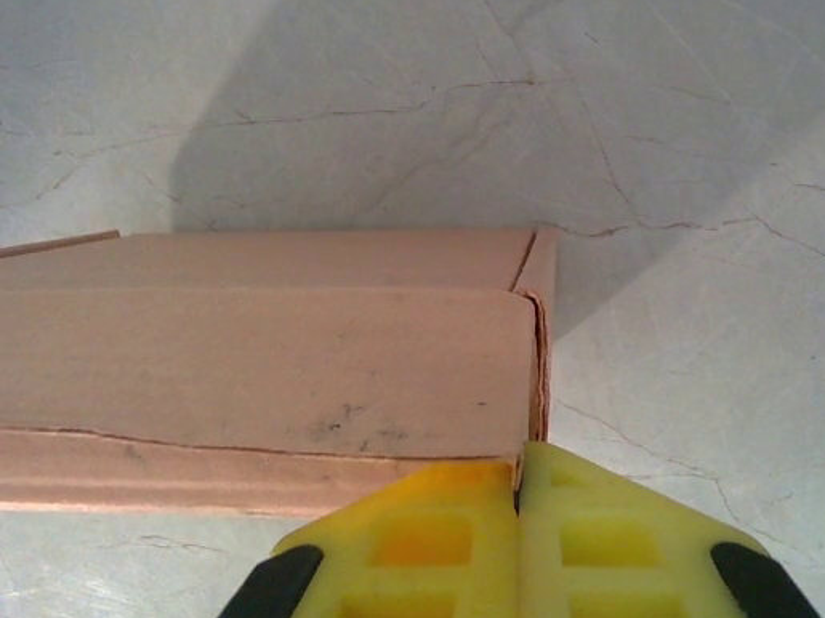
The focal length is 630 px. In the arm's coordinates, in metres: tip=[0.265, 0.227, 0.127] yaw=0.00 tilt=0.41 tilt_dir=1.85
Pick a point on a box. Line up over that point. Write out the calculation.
Box: at (273, 345)
Where the gripper would land: (555, 324)
Offset right in the image ≈ -0.044 m
Offset up in the image ≈ 0.016 m, ignoring height (the point only appears below the landing spot because of the viewpoint)
Image right, in the arm's axes = (cos(yaw), sin(yaw)) = (cos(0.00), sin(0.00)) = (1.000, 0.000)
Image up, in the arm's axes = (-sin(yaw), cos(yaw)) = (0.000, 1.000)
Move = offset right × image right + offset up × image up = -0.044 × (1.000, 0.000) + 0.016 × (0.000, 1.000) = (-0.044, 0.016) m
Goal = tip + move = (0.265, 0.227) + (-0.044, 0.016) = (0.221, 0.243) m
Distance to move = √((-0.044)² + 0.016²) = 0.047 m
Lined up to begin with (within 0.02 m)? 0.047 ≥ 0.02, so no
